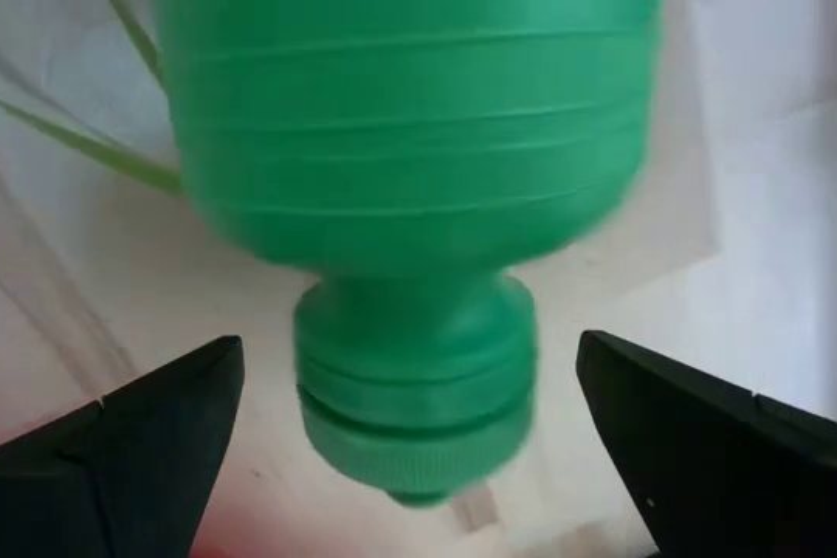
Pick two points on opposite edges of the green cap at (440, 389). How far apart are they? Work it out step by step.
Actual size ≈ 4.5 cm
Edge pixels: (298, 394), (535, 387)
Apparent size = √((535 - 298)² + (394 - 387)²) = 237 px
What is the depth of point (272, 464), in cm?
15.8
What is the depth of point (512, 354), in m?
0.088
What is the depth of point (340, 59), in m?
0.060
